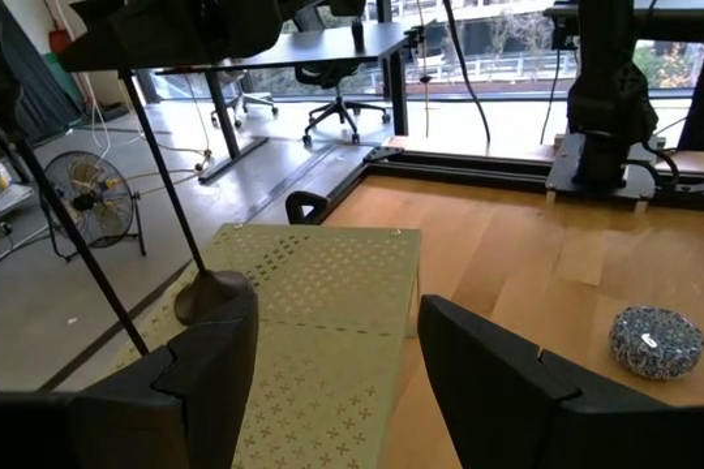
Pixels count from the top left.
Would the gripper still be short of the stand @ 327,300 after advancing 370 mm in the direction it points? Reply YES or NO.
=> NO
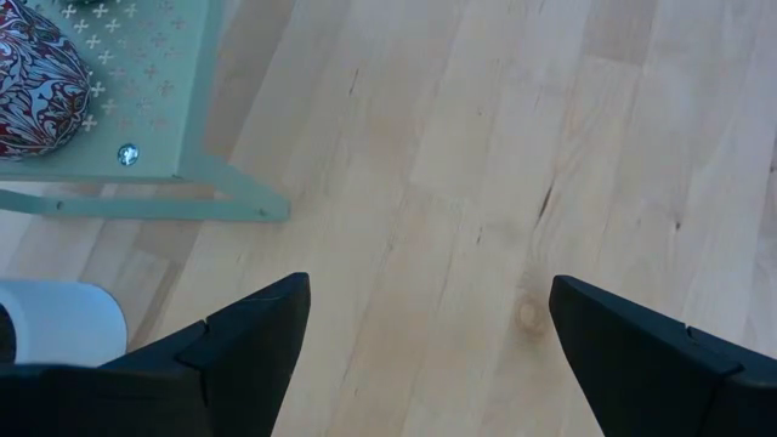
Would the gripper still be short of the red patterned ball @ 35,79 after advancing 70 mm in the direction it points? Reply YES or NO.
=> NO
